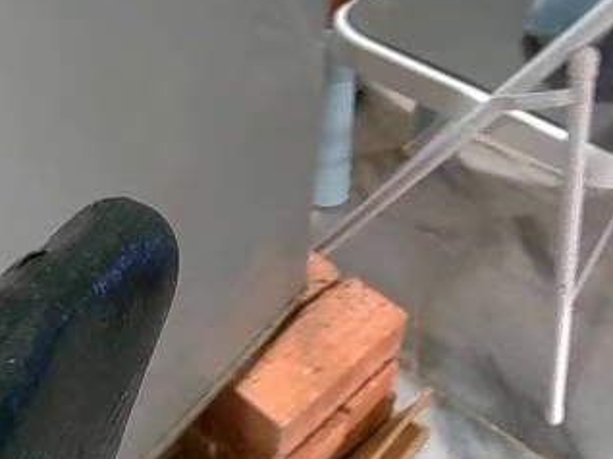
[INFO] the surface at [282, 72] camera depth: 591 millimetres.
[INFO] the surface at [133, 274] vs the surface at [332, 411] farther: The surface at [332, 411].
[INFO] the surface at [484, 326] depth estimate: 1093 millimetres.
